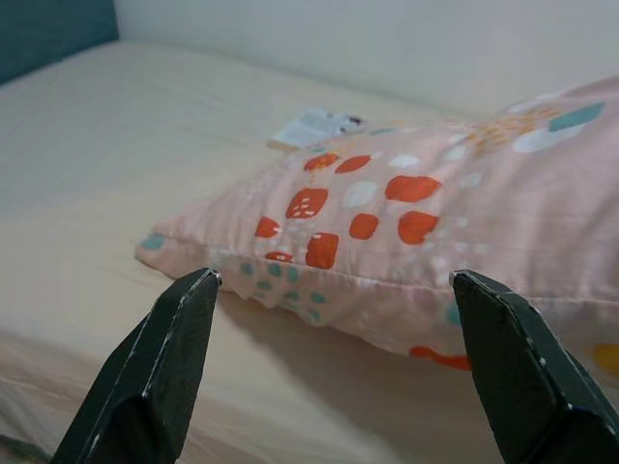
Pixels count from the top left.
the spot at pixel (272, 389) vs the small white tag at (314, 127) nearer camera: spot at pixel (272, 389)
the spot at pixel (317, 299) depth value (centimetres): 28.6
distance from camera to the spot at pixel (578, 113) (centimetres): 22.9
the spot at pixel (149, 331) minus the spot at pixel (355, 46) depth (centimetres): -81.9
